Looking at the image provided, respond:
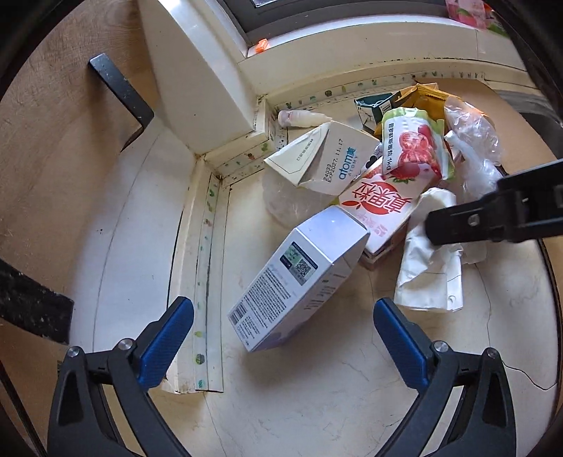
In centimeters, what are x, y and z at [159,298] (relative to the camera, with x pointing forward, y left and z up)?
(15.9, 10.2, -5.1)

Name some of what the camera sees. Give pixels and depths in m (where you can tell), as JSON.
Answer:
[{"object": "white skirting board", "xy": [208, 267], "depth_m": 0.208}, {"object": "white atomy box", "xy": [334, 158], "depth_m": 0.124}, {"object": "floor", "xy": [317, 404], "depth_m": 0.119}, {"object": "barcode", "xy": [302, 268], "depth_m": 0.115}, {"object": "red-and-white carton", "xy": [380, 207], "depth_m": 0.126}, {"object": "dark metal bracket", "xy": [120, 88]}]

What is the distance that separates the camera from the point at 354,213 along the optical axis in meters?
0.13

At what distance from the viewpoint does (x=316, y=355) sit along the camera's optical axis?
0.450 ft

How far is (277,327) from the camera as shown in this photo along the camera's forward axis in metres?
0.12

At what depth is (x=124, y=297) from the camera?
0.13 m

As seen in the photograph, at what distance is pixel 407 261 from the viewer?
0.11 meters

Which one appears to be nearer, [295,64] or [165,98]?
[165,98]

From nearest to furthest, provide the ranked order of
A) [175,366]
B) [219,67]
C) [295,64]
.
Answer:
[175,366], [219,67], [295,64]

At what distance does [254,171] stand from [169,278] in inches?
6.08

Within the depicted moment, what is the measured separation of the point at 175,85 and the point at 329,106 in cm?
20.5

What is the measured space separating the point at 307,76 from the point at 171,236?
284mm

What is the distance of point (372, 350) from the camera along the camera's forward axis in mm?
124

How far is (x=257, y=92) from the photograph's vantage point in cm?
26.6

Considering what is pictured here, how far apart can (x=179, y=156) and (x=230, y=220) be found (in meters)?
0.10

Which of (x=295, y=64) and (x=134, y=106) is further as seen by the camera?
(x=295, y=64)

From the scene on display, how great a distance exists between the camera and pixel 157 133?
18.9 cm

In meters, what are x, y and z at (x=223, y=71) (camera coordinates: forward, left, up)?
(0.181, 0.062, 0.184)
